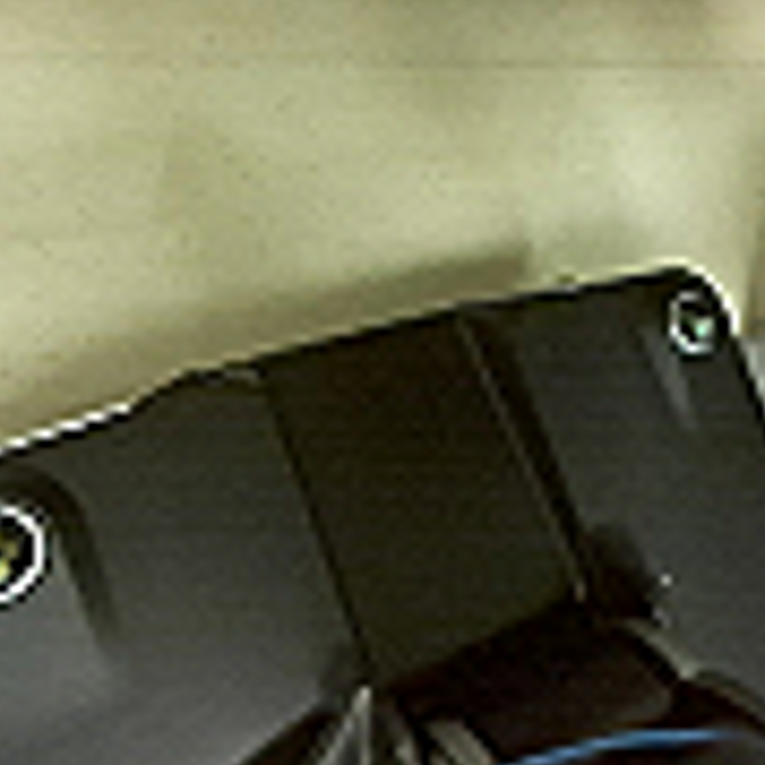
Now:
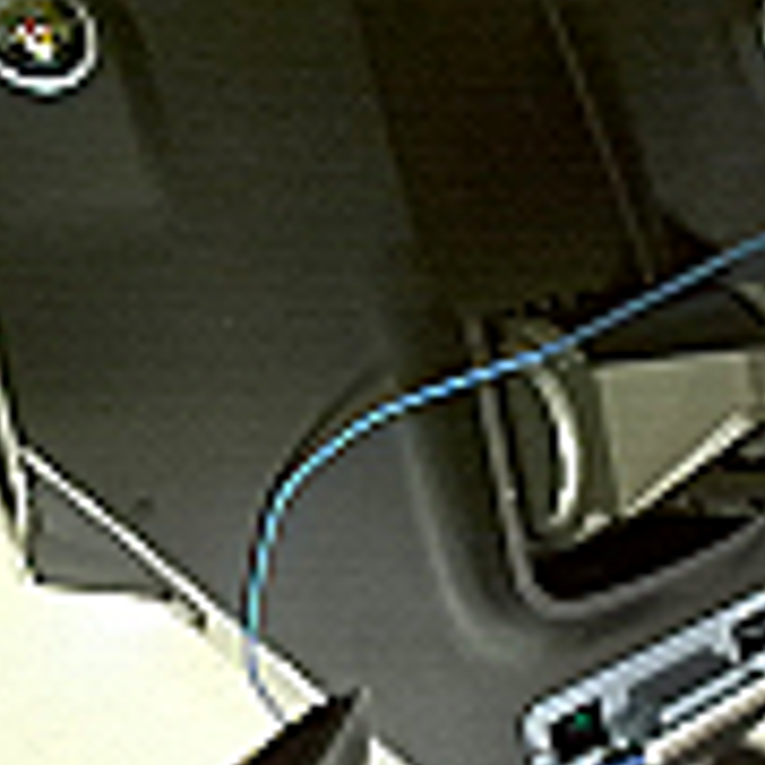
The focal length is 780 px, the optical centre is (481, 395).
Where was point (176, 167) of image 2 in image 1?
[124, 634]
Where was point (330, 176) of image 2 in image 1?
[268, 605]
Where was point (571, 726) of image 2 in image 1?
out of view
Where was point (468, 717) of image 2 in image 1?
out of view
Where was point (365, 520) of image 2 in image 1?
out of view
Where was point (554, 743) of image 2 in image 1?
out of view
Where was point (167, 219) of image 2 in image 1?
[119, 687]
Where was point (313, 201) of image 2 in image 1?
[254, 635]
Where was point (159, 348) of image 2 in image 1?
out of view
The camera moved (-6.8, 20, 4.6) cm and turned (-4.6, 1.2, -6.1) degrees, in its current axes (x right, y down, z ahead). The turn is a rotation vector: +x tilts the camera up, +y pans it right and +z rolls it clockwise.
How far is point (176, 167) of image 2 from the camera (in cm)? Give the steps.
Match in image 1: (124, 634)
Lens distortion: small
Without the rotation = (124, 634) rotated by (4.6, -1.2, 6.1) degrees = (91, 530)
Parallax in y = 530 - 167 = 363 px
Pixels from centre = 530 - 395 = 135 px
Depth = (focal length * move down - pixels from centre * move ahead) / parallax = (780 * 20 - 135 * 4.6) / 363 = (15600 - 621) / 363 = 14979 / 363 = 41.3 cm
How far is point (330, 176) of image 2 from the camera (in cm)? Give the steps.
Match in image 1: (268, 605)
Lens distortion: small
Without the rotation = (268, 605) rotated by (4.6, -1.2, 6.1) degrees = (237, 516)
Parallax in y = 516 - 176 = 340 px
Pixels from centre = 516 - 395 = 121 px
Depth = (focal length * move down - pixels from centre * move ahead) / parallax = (780 * 20 - 121 * 4.6) / 340 = (15600 - 556.6) / 340 = 15043.4 / 340 = 44.2 cm
